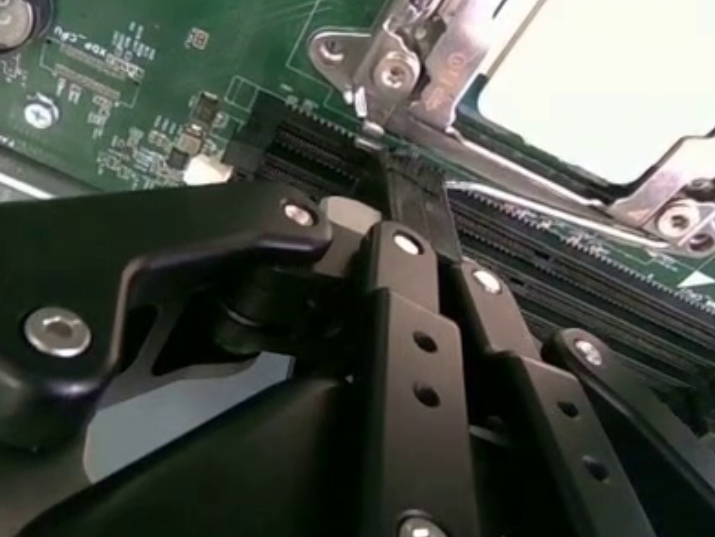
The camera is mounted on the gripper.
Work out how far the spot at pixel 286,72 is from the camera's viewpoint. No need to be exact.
6 inches.
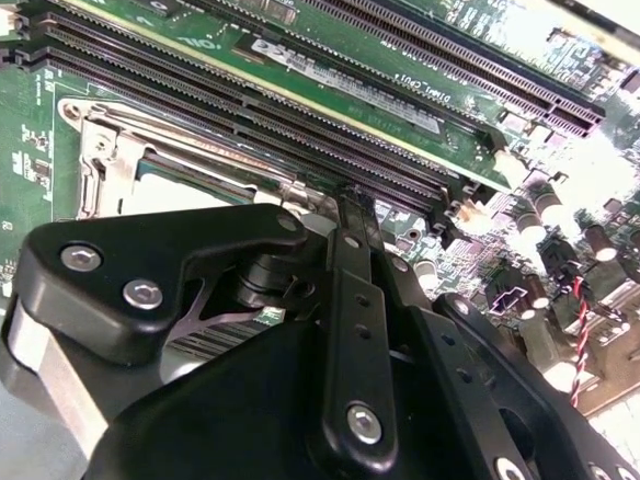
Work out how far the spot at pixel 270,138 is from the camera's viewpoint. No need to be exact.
5 inches.
